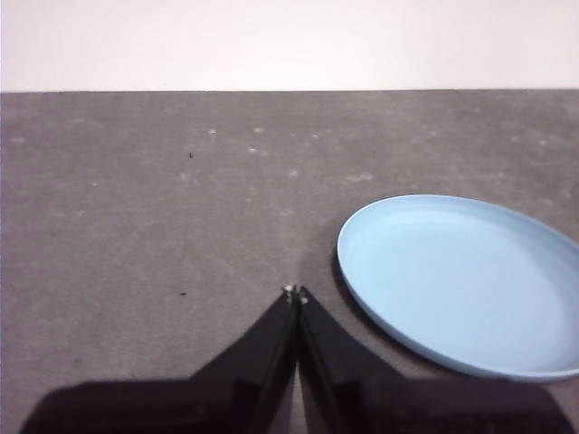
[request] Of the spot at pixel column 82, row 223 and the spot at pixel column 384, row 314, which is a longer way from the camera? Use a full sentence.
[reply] Between the spot at pixel column 82, row 223 and the spot at pixel column 384, row 314, the more distant from the lens is the spot at pixel column 82, row 223.
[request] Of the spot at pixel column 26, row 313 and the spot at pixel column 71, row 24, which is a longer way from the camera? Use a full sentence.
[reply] Between the spot at pixel column 26, row 313 and the spot at pixel column 71, row 24, the more distant from the lens is the spot at pixel column 71, row 24.
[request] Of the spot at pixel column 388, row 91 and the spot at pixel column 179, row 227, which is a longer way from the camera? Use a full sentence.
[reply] Between the spot at pixel column 388, row 91 and the spot at pixel column 179, row 227, the more distant from the lens is the spot at pixel column 388, row 91.
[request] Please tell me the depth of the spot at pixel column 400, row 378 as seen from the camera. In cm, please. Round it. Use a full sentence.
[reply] Measured from the camera, the spot at pixel column 400, row 378 is 8 cm away.
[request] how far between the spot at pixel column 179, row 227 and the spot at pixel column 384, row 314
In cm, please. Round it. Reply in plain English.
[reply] Straight-line distance, the spot at pixel column 179, row 227 to the spot at pixel column 384, row 314: 19 cm.
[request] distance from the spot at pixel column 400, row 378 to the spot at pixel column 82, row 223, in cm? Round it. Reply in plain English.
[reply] Straight-line distance, the spot at pixel column 400, row 378 to the spot at pixel column 82, row 223: 36 cm.
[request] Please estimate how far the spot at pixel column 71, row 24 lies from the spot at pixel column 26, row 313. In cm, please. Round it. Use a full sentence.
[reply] The spot at pixel column 71, row 24 and the spot at pixel column 26, row 313 sit about 53 cm from each other.
